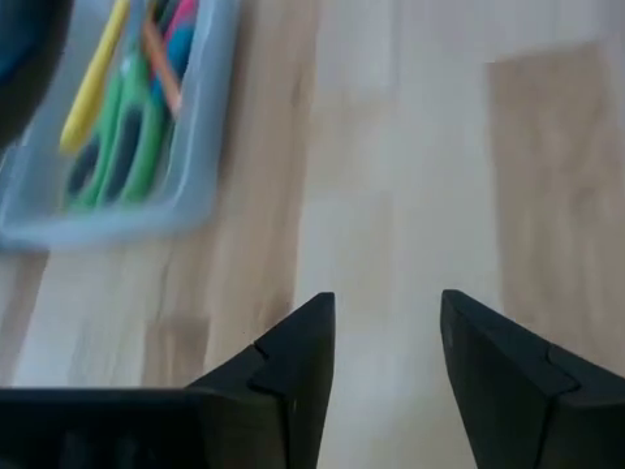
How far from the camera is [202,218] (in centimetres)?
22.8

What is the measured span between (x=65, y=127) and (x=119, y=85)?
53 mm

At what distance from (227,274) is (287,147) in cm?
7.1

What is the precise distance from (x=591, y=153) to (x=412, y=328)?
98 mm

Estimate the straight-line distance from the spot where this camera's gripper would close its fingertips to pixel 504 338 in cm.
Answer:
3.7

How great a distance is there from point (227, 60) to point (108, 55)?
3.51 inches

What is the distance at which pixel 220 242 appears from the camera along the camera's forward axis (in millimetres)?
220

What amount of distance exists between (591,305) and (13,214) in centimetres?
30.0

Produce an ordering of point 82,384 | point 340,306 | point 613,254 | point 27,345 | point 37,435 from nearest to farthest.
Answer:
point 37,435, point 613,254, point 340,306, point 82,384, point 27,345

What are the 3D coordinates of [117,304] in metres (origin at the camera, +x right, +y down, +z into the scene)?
(-0.104, 0.038, 0.237)

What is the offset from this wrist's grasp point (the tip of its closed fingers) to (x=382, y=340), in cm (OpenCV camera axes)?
(0.7, 2.2, 5.8)

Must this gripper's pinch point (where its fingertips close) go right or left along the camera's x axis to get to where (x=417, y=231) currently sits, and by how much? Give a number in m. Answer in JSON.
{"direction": "right", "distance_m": 0.024}

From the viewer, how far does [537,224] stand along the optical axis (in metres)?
0.154

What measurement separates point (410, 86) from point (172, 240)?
14.8 cm

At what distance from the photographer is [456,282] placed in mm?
161

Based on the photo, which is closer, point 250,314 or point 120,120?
point 250,314

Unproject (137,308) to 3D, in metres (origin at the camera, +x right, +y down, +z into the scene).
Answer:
(-0.091, 0.039, 0.230)

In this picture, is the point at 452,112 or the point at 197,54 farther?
the point at 197,54

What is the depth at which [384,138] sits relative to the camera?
7.76 inches

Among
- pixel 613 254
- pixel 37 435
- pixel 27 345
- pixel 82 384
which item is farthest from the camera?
pixel 27 345

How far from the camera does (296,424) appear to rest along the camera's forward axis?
0.213 ft

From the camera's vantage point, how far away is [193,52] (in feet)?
0.765

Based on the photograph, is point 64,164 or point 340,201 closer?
point 340,201

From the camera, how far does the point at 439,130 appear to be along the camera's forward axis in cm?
18.6

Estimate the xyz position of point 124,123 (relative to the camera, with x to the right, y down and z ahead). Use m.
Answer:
(-0.103, -0.061, 0.242)

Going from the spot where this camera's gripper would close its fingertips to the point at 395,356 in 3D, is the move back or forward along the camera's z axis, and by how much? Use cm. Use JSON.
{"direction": "forward", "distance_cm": 5.4}

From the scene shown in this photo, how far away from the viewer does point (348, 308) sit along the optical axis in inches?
6.97
